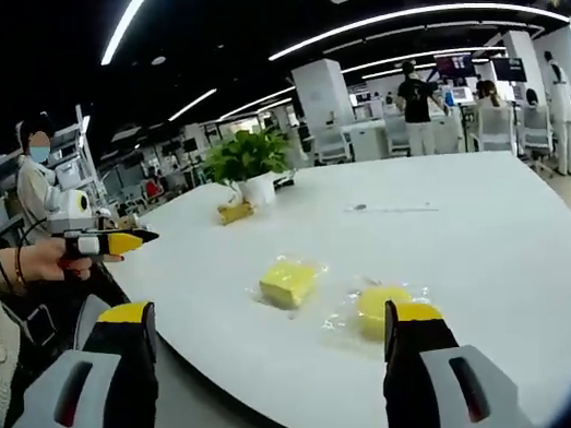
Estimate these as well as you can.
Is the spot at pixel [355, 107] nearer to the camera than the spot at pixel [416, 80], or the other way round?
The spot at pixel [416, 80]
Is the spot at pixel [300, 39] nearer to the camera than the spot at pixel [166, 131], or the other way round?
The spot at pixel [300, 39]
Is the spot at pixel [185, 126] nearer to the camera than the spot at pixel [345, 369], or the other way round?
The spot at pixel [345, 369]
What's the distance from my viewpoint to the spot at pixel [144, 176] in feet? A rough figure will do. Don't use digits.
Eighteen feet
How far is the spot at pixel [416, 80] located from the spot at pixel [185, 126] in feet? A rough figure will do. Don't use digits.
Eighteen feet
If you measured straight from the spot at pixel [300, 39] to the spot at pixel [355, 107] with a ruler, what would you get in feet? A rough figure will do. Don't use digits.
Nine feet
